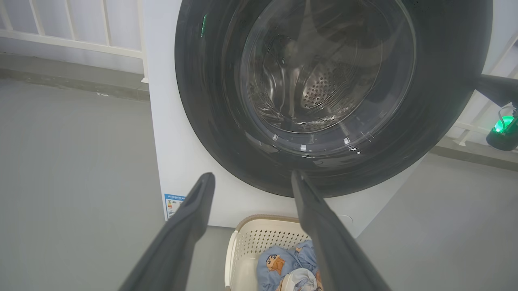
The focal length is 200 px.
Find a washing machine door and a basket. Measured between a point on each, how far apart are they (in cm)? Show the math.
Washing machine door: at (210, 121), depth ≈ 35.5 cm
Basket: at (263, 232), depth ≈ 52.5 cm
Difference in the image plane ≈ 28.0 cm
Depth difference = 52.5 − 35.5 = 17.0 cm
Straight-line distance = √(difference in the image plane² + depth difference²) = √(28.0² + 17.0²) = 32.8 cm
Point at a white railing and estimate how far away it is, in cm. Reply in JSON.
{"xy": [82, 46], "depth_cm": 110.2}
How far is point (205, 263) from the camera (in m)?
0.515
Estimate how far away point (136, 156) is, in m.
0.788
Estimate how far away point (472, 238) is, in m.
0.782
